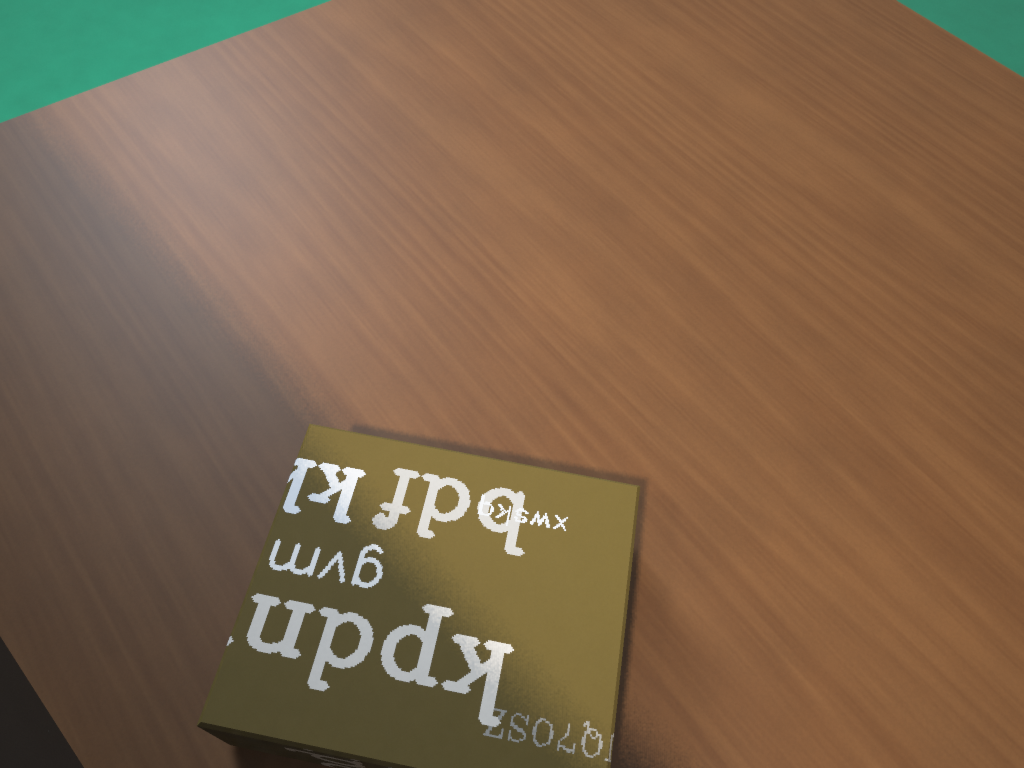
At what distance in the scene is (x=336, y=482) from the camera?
184 mm

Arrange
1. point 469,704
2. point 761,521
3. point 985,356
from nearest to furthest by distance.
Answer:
point 469,704, point 761,521, point 985,356

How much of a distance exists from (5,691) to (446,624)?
9.3 cm

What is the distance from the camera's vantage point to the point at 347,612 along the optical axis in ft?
0.551

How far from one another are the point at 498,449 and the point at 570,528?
0.154 ft

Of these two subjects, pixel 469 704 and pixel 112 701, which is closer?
pixel 469 704

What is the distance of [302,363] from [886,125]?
0.786ft

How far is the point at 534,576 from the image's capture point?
174 millimetres

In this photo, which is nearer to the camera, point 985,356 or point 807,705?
point 807,705

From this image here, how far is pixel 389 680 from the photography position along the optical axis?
161 mm

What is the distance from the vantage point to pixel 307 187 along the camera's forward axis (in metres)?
0.273

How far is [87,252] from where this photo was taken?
253 millimetres

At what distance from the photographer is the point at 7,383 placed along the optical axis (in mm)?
226

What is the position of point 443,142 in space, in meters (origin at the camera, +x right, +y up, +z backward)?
(-0.025, 0.089, -0.288)

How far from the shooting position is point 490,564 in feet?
0.575

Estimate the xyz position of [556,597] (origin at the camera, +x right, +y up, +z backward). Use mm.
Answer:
(10, -47, -172)

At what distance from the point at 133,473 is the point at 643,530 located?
13.9cm

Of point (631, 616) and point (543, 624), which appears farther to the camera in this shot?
point (631, 616)

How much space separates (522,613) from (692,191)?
0.174 meters

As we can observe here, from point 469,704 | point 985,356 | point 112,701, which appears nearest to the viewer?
point 469,704

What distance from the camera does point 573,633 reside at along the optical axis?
168 millimetres

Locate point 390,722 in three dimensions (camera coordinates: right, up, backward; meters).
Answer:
(-0.024, -0.068, -0.157)

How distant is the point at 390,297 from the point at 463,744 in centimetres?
13.9
